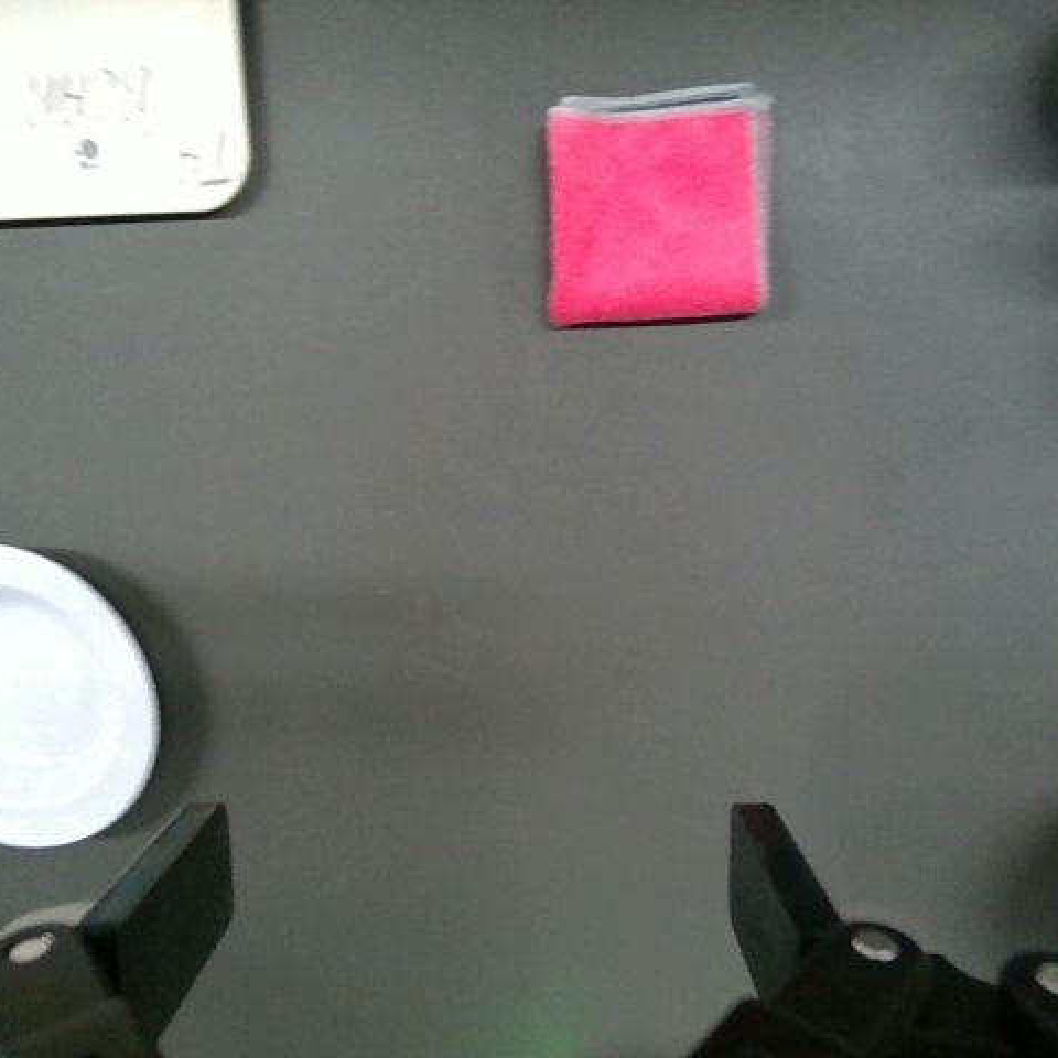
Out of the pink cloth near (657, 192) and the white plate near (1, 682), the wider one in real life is the white plate.
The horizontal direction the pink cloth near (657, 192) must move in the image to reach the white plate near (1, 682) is left.
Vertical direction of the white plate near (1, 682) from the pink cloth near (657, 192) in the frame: down
